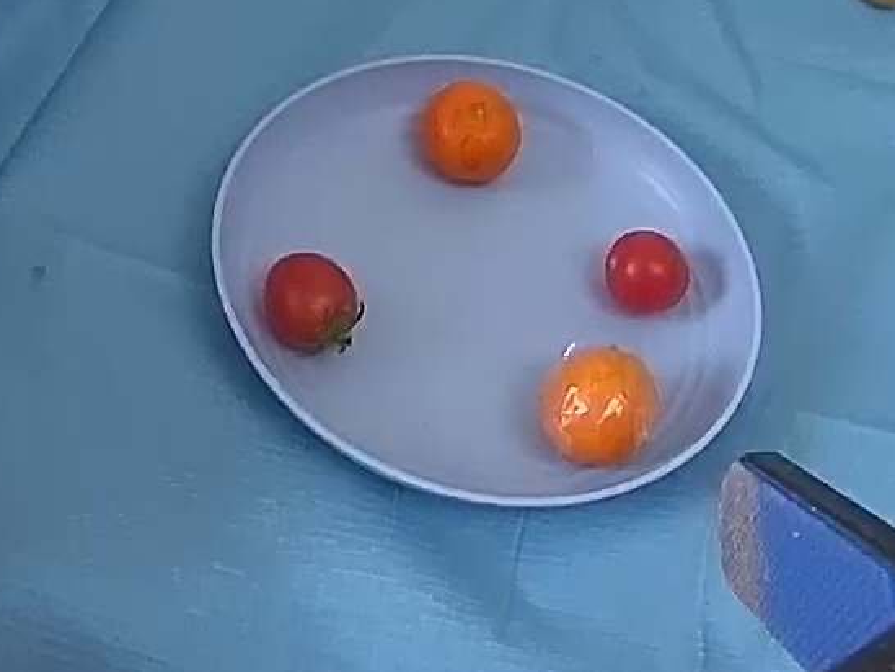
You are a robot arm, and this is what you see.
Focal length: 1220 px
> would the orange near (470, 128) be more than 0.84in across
Yes.
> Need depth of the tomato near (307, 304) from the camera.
15.4in.
